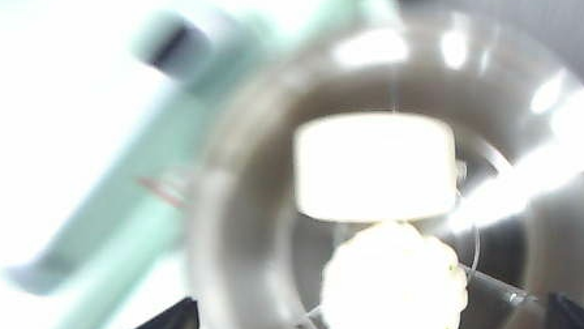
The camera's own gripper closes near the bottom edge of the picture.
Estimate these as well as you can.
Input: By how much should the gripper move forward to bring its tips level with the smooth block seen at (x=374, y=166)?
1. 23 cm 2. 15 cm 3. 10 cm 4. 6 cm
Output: 3.
